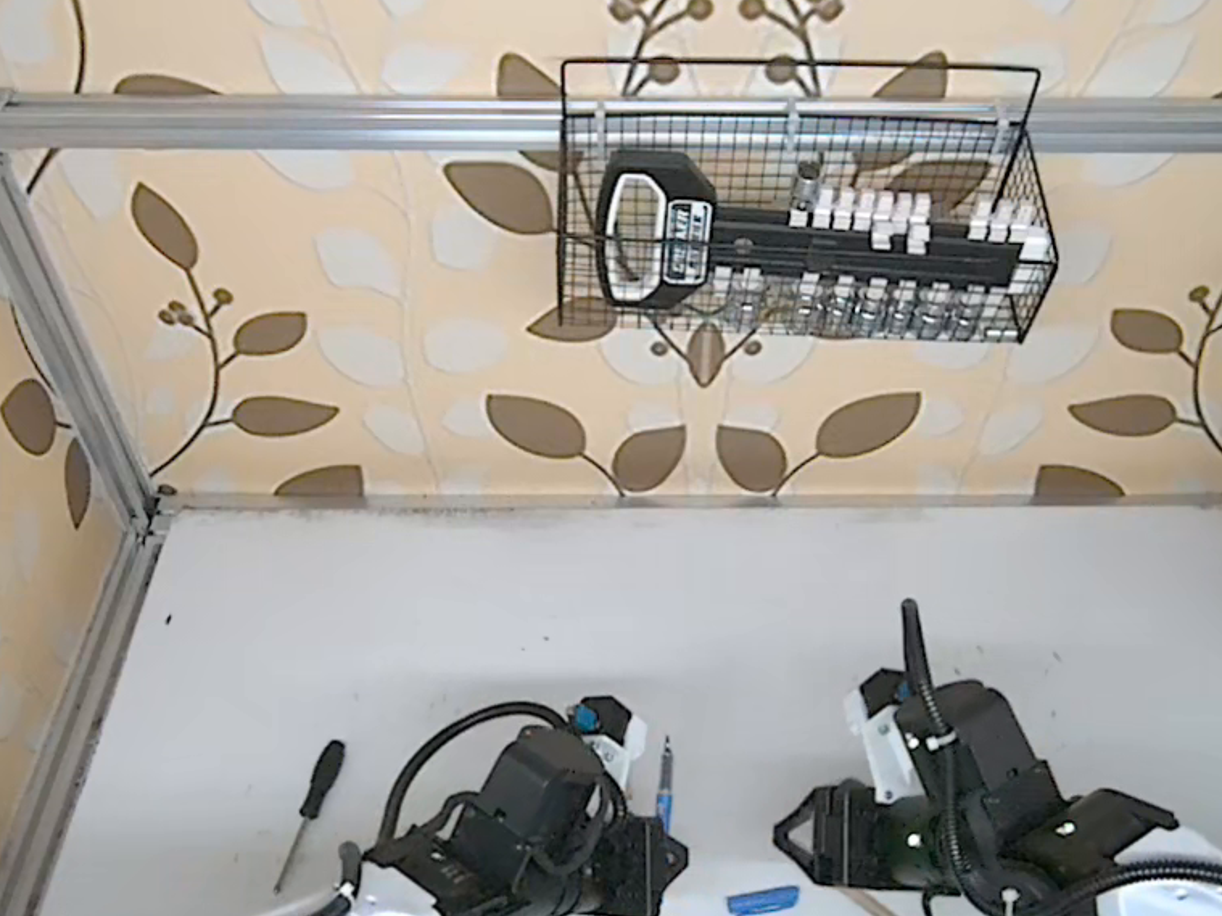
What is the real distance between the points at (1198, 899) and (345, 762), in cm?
70.5
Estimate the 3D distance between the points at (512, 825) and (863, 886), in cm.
24.4
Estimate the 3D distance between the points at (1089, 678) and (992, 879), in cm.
49.9
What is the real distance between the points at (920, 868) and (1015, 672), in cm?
40.1
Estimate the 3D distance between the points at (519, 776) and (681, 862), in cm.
22.2
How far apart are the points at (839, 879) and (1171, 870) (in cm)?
22.5
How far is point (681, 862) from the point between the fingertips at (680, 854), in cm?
1.5
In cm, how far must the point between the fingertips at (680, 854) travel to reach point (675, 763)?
6.6
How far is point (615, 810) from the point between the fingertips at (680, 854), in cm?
13.0
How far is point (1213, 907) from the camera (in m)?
0.556
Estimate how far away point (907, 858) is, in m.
0.742
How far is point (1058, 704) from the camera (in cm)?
107.1
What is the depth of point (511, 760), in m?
0.682
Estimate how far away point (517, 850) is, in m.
0.680
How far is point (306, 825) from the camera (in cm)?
98.8
